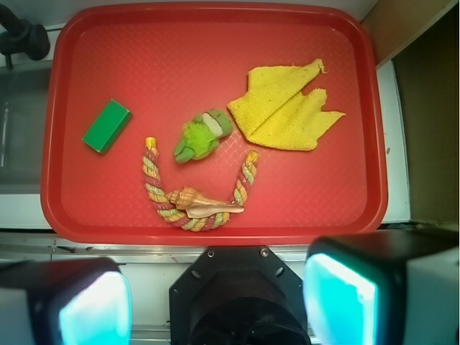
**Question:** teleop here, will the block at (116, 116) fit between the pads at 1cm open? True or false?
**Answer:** false

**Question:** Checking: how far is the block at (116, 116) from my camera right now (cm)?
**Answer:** Its depth is about 26.8cm.

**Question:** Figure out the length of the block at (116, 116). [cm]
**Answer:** I make the block at (116, 116) about 5.9cm.

